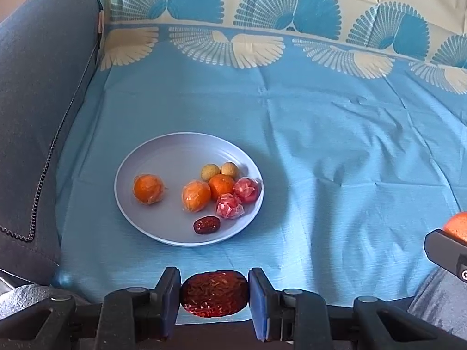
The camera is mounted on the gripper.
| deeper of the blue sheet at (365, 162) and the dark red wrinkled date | The blue sheet |
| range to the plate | 42 centimetres |
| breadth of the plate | 20 centimetres |
